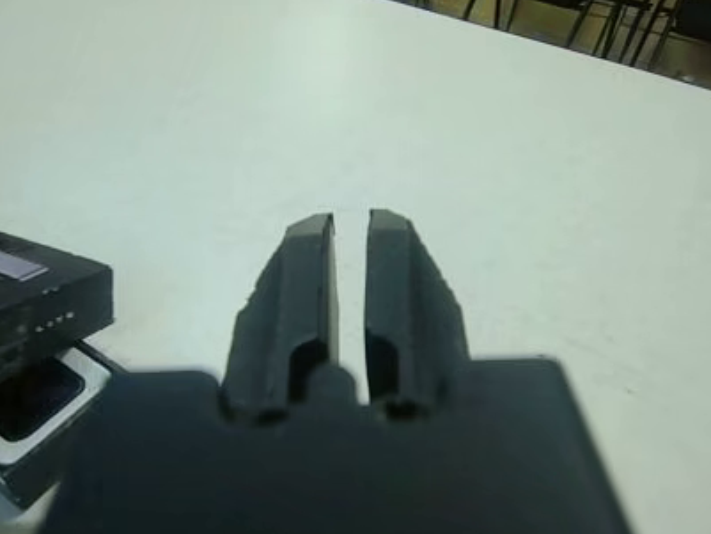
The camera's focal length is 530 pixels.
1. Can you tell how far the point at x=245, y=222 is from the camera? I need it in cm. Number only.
28.8
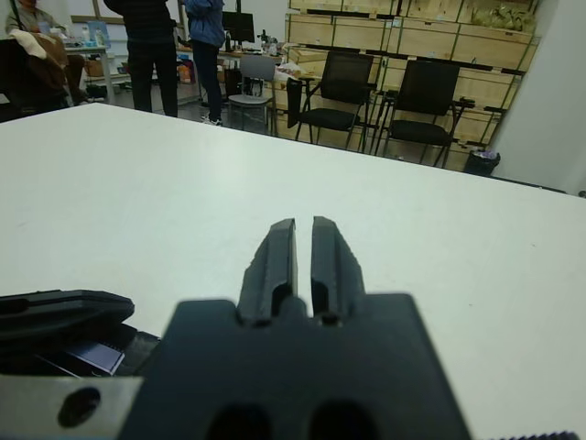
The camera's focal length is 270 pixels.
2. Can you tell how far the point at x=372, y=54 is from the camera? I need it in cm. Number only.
235.4
